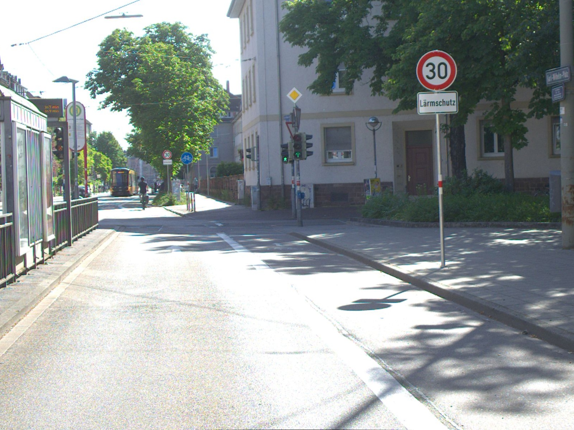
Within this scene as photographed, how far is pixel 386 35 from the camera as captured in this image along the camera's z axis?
46097 millimetres

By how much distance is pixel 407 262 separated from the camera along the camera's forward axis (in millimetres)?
19351

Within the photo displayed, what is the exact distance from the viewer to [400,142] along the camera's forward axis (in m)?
52.0

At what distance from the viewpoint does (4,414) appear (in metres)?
7.86

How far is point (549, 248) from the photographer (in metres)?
20.6

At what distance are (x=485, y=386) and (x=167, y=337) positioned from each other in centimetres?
377

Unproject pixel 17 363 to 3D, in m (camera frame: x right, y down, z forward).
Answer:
(-2.20, 1.21, 10.05)

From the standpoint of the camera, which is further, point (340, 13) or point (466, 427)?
point (340, 13)

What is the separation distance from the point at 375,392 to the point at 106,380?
207 centimetres

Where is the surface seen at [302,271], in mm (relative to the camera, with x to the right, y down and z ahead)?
(244, 869, 19181)

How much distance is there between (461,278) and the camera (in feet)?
54.4

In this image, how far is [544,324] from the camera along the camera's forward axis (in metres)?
11.5

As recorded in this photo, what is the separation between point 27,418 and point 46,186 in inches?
497

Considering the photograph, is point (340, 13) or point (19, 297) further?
point (340, 13)

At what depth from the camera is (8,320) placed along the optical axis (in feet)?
40.6

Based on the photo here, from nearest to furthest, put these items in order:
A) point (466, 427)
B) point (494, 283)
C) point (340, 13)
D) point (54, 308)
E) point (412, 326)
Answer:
point (466, 427) < point (412, 326) < point (54, 308) < point (494, 283) < point (340, 13)

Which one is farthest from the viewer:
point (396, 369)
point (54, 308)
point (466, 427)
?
point (54, 308)

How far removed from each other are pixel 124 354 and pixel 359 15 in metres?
35.8

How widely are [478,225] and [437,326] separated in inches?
655

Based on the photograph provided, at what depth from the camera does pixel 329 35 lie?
46373 mm

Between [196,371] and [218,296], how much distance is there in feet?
19.8

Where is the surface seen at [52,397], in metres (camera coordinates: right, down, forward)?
(-1.62, 1.25, 8.50)

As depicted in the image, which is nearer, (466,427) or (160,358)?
(466,427)
